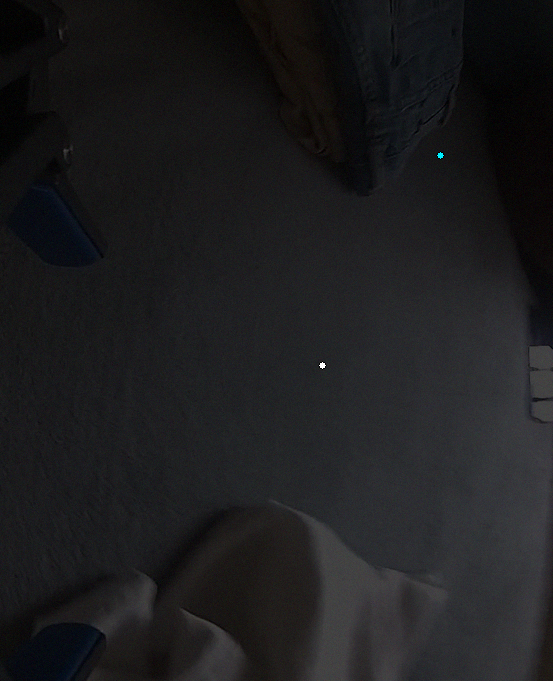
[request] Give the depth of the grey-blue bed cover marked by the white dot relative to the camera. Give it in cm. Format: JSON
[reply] {"answer_cm": 40.0}
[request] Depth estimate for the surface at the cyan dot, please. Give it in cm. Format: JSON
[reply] {"answer_cm": 59.9}
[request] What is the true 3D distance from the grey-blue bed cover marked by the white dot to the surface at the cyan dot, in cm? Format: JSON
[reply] {"answer_cm": 35.0}
